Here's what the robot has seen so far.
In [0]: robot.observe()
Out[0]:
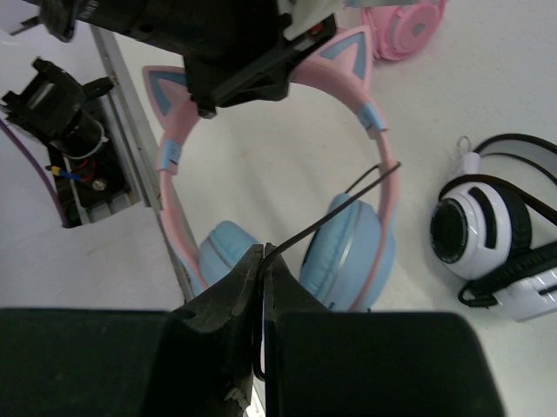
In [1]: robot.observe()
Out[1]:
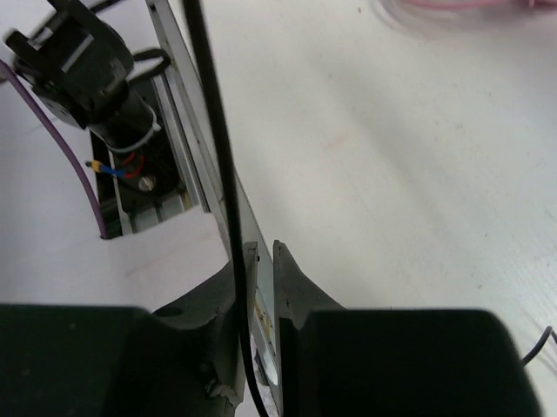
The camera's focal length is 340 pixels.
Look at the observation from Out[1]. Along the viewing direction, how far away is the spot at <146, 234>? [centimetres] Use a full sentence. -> The spot at <146, 234> has a depth from the camera of 34.3 cm.
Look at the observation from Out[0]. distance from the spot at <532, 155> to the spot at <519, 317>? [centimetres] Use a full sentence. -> The 3D distance between the spot at <532, 155> and the spot at <519, 317> comes to 20.3 cm.
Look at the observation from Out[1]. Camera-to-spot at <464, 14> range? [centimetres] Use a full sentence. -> Seen from the camera, the spot at <464, 14> lies at a depth of 35.6 cm.
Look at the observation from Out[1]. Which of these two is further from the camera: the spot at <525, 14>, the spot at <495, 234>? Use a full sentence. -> In terms of distance to the camera, between the spot at <525, 14> and the spot at <495, 234> the larger belongs to the spot at <525, 14>.
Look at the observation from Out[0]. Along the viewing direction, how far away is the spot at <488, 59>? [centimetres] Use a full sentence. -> By my estimate, the spot at <488, 59> is 46.5 cm from the camera.
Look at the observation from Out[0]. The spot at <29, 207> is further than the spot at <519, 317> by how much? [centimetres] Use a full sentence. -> From the camera, the spot at <29, 207> is more distant than the spot at <519, 317> by 17.8 cm.
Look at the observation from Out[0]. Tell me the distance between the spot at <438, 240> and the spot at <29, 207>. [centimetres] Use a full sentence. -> The 3D distance between the spot at <438, 240> and the spot at <29, 207> comes to 53.8 cm.
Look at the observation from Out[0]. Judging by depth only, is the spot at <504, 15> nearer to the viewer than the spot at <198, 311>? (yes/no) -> No.
